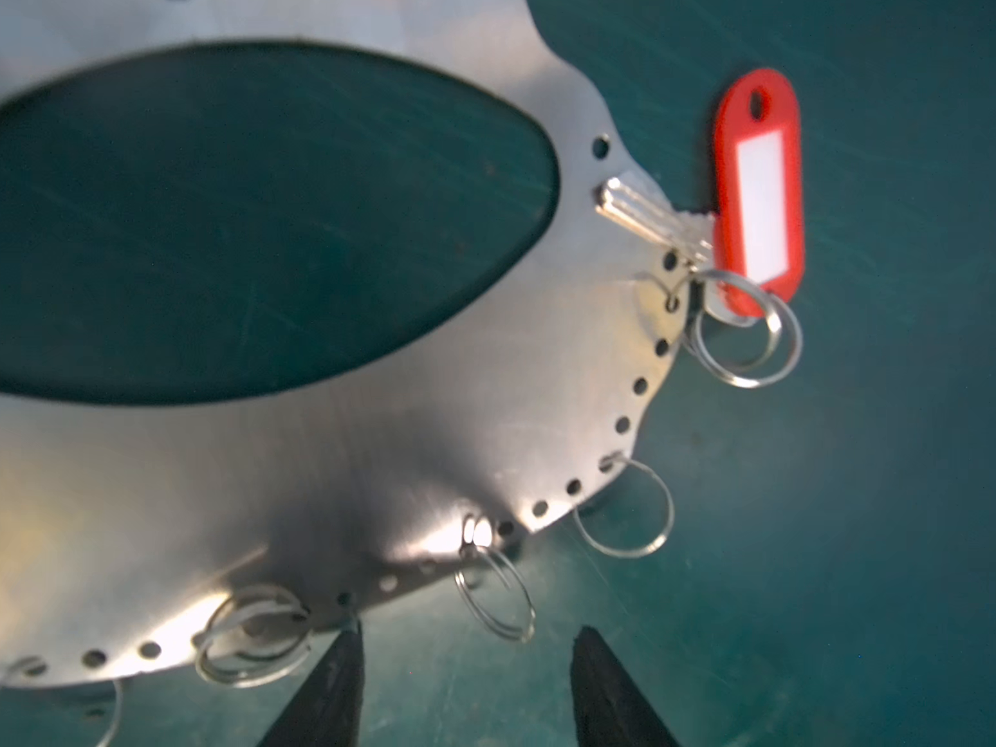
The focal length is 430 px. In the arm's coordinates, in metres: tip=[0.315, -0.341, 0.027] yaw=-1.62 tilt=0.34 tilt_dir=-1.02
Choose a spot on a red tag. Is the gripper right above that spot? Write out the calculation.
Red tag: at (760, 196)
Going straight down, the gripper lands at: (444, 603)
Offset right in the image ≈ 0.071 m
Offset up in the image ≈ 0.090 m
Image right, in the arm's axes = (cos(yaw), sin(yaw)) = (cos(-1.62), sin(-1.62)) = (-0.049, -0.999)
Image up, in the arm's axes = (-sin(yaw), cos(yaw)) = (0.999, -0.049)
Move = offset right × image right + offset up × image up = 0.071 × (-0.049, -0.999) + 0.090 × (0.999, -0.049) = (0.086, -0.075) m
New position = tip + move = (0.315, -0.341) + (0.086, -0.075) = (0.401, -0.416) m
Distance to move = √(0.086² + (-0.075)²) = 0.114 m
Lined up (within 0.02 m)? 0.114 ≥ 0.02, so no
